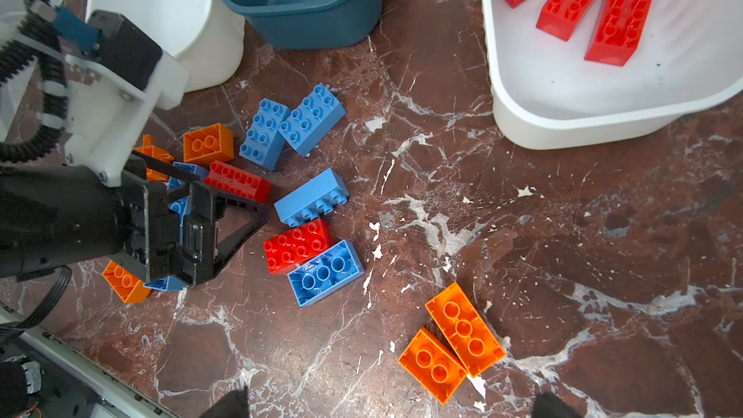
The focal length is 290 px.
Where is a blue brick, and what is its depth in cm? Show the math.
Position in the image: (309, 124)
Endpoints: (290, 144), (333, 96)
Apparent size = √((333 - 290)² + (144 - 96)²) = 64 px
True size ≈ 6.2 cm
Depth = focal length × true size / apparent size = 290 × 6.2 / 64 = 28.1 cm
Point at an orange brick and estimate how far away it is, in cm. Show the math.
Position in the image: (477, 349)
Endpoints: (449, 341), (481, 318)
Apparent size = √((481 - 449)² + (341 - 318)²) = 39 px
True size ≈ 3.1 cm
Depth = focal length × true size / apparent size = 290 × 3.1 / 39 = 23.1 cm
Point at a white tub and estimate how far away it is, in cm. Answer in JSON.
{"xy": [566, 100], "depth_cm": 25.4}
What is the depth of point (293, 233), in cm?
27.5
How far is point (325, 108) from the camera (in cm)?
29.0
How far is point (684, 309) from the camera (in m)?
0.220
